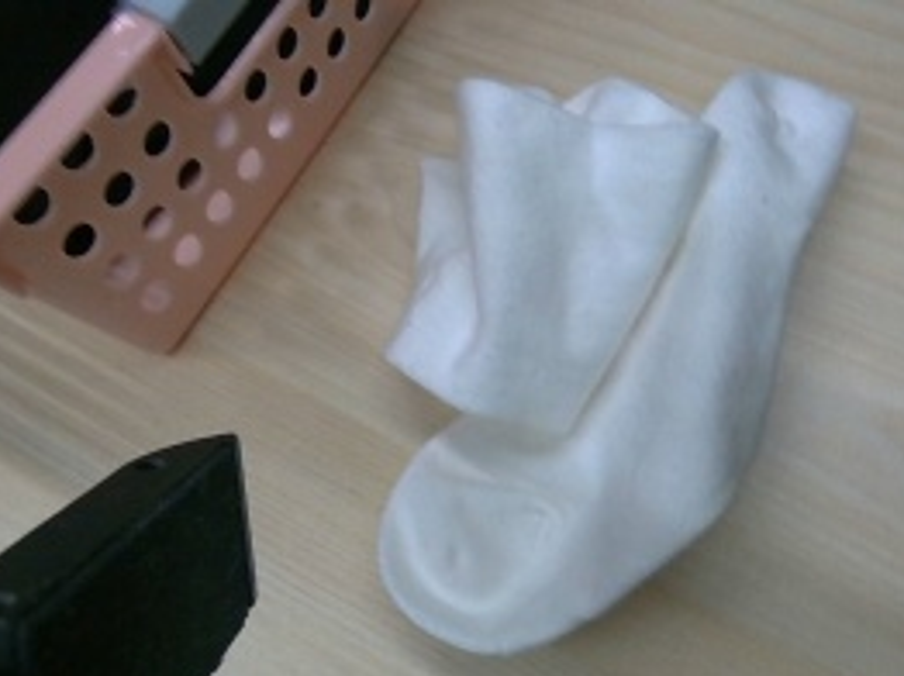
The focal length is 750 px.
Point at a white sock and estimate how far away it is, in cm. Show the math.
Pixel: (536, 519)
Opposite edges: (439, 637), (840, 159)
Size in the image = sqrt((840 - 439)^2 + (637 - 159)^2) = 624 px
Physical size: about 15.9 cm
Distance from the camera = focal length * physical size / size in the image = 750 * 15.9 / 624 = 19.1 cm
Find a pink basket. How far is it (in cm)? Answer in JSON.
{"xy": [108, 215], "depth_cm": 17.1}
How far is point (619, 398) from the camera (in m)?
0.18
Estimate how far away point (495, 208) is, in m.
0.18
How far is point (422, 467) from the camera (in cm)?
19.2
